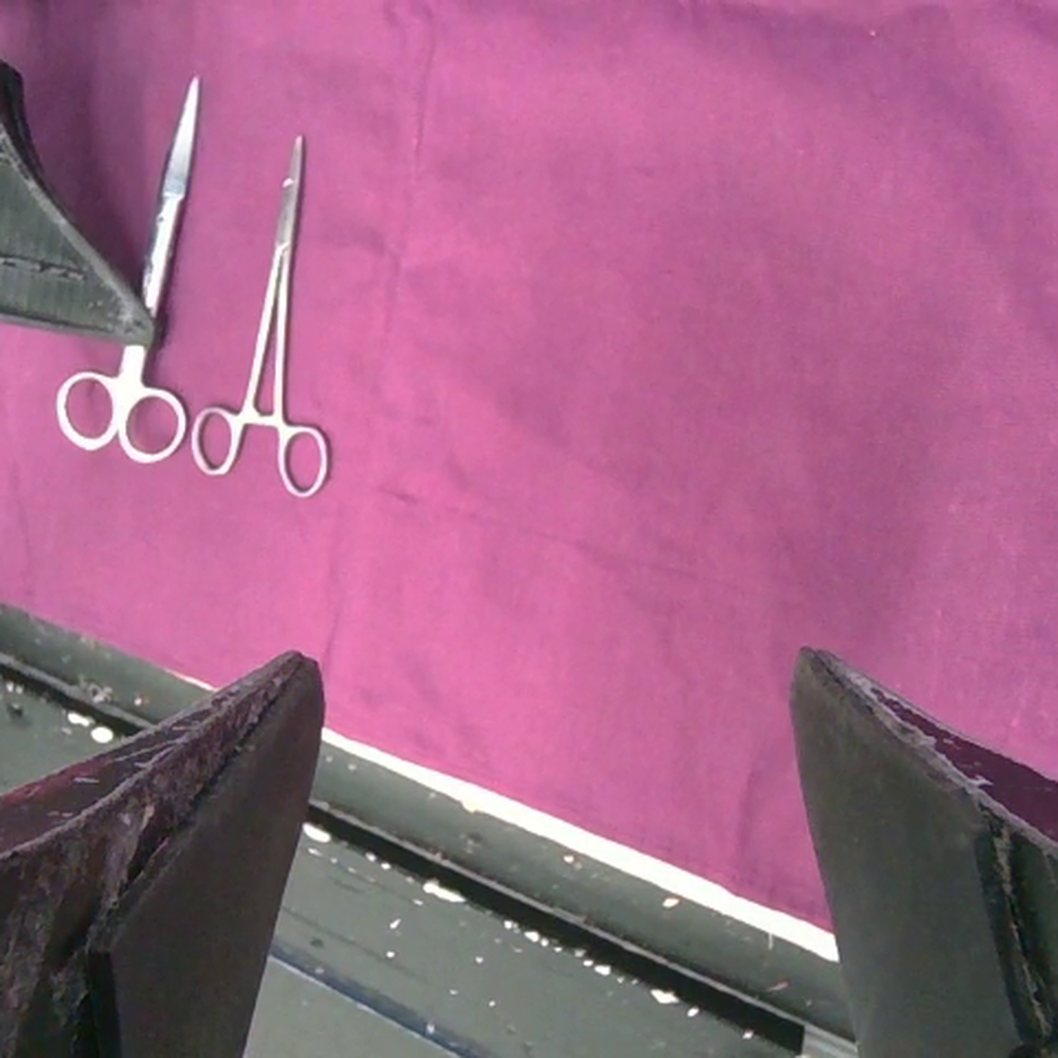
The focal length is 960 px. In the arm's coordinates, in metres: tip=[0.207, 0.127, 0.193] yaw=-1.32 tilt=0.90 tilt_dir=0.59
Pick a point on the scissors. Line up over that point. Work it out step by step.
Scissors: pixel (128, 391)
Spot straight below the gripper: (775, 580)
Gap right in the image: about -0.284 m
Gap up in the image: about 0.073 m
Image right, in the arm's axes = (cos(yaw), sin(yaw)) = (cos(-1.32), sin(-1.32)) = (0.248, -0.969)
Image up, in the arm's axes = (-sin(yaw), cos(yaw)) = (0.969, 0.248)
Move = gap right * image right + gap up * image up = -0.284 * (0.248, -0.969) + 0.073 * (0.969, 0.248) = (0.000, 0.293) m
Target = tip + move = (0.207, 0.127) + (0.000, 0.293) = (0.207, 0.420) m
Length of the move = sqrt(0.000^2 + 0.293^2) = 0.293 m
Lined up before the move (within 0.02 m)? 0.293 >= 0.02, so no
